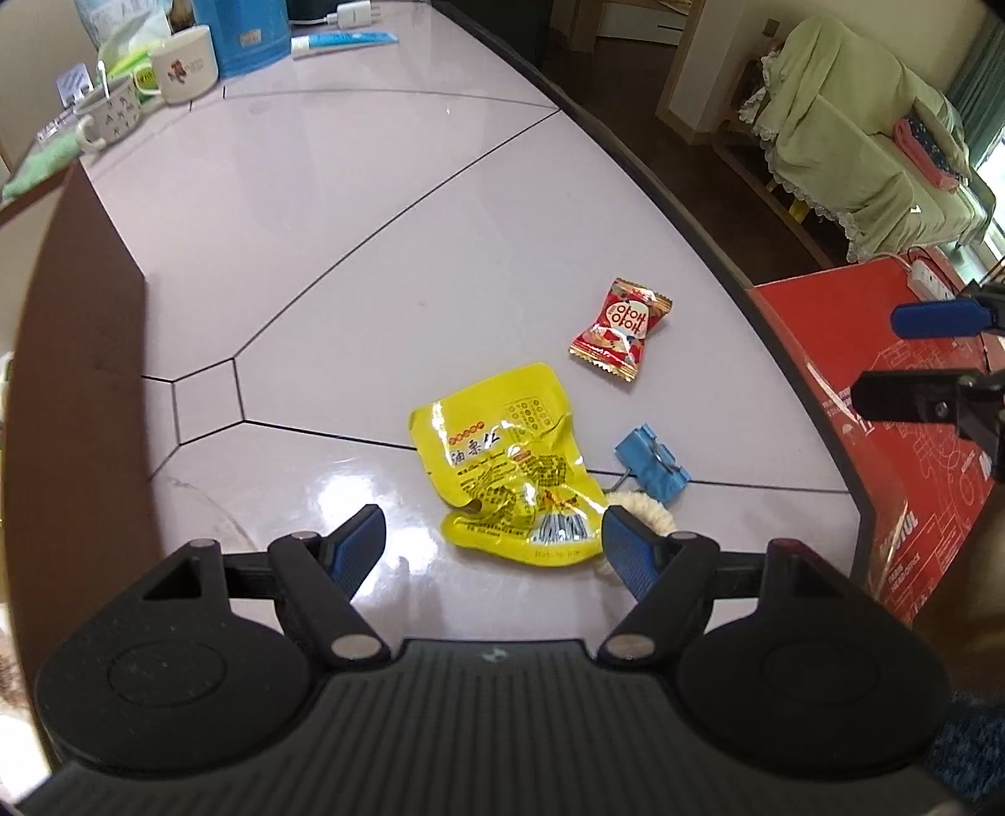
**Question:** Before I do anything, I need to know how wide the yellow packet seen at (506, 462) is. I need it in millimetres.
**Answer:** 73 millimetres

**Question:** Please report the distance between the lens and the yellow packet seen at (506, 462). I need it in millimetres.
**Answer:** 222 millimetres

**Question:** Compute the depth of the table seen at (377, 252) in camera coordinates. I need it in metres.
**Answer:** 0.298 metres

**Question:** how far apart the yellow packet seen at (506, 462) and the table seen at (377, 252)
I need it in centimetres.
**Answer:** 17.2 centimetres

